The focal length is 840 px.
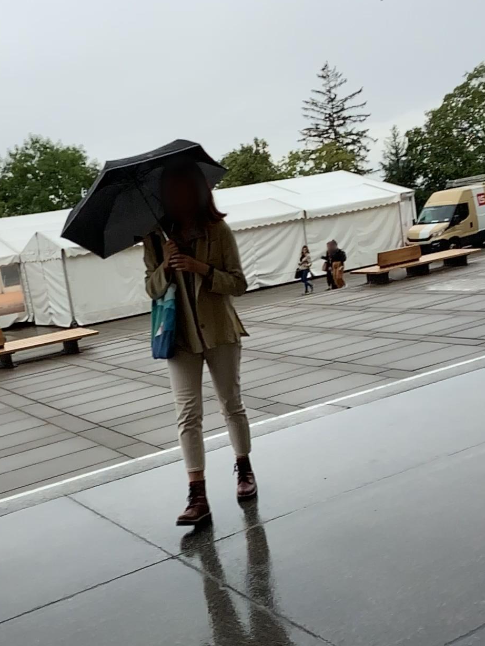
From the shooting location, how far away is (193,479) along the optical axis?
369 centimetres

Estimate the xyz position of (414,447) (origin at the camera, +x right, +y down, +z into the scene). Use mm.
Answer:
(970, 707, 4739)

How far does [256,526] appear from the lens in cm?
344

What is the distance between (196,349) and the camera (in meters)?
4.07

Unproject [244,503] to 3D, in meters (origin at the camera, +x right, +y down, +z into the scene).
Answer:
(0.01, 0.76, 3.51)

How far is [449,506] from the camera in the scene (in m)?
3.80

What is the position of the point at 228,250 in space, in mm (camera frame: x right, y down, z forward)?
(-69, -352, 4124)

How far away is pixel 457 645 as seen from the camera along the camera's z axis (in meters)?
2.61

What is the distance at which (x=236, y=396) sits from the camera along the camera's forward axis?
13.7 feet

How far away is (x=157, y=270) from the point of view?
4.13 m

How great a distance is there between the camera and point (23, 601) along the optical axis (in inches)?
134

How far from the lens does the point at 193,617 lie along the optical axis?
306cm

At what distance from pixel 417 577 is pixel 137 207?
2229 mm
